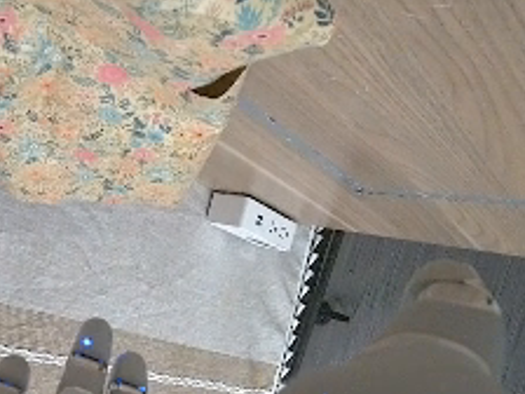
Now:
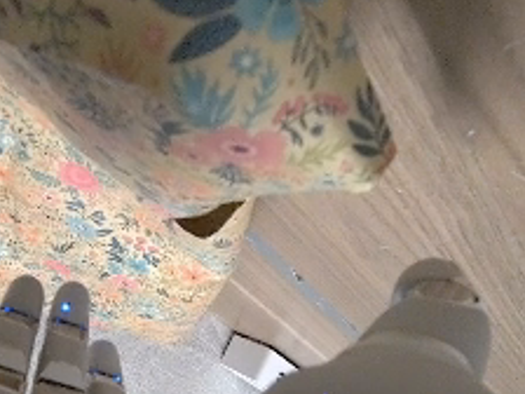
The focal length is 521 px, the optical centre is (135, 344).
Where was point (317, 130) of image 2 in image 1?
[300, 19]
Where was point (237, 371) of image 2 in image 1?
[221, 224]
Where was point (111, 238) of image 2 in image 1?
[133, 118]
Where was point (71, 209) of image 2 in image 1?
[104, 102]
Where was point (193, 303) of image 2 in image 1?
[196, 159]
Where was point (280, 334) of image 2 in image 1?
[255, 179]
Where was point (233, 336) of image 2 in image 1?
[213, 195]
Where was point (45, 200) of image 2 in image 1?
[84, 99]
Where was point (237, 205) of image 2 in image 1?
[242, 69]
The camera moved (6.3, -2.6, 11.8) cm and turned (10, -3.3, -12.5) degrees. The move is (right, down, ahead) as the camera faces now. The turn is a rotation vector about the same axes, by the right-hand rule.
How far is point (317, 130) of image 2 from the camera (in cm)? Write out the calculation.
Same point in image 1: (300, 19)
Lens distortion: small, but non-square pixels can throw off triangulation
Depth ≈ 10.0 cm
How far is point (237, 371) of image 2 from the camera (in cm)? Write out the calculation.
Same point in image 1: (221, 224)
Lens distortion: small, but non-square pixels can throw off triangulation
Depth ≈ 69.5 cm
